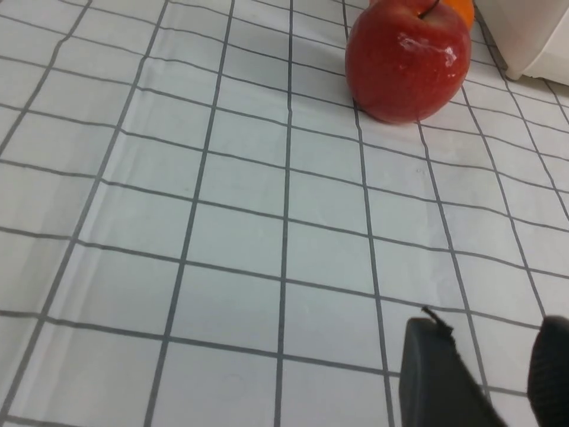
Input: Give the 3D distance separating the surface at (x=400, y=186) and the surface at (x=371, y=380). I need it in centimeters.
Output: Estimated: 13.7 cm.
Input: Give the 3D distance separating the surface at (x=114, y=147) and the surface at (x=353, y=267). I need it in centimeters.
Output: Estimated: 13.8 cm.
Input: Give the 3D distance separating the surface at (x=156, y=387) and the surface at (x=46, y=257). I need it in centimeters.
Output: Estimated: 7.3 cm.
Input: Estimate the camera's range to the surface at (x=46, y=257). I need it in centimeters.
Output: It's roughly 22.2 cm from the lens.
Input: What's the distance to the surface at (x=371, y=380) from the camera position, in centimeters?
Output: Estimated at 22.7 cm.
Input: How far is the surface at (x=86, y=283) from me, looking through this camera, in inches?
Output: Estimated at 8.6 in.
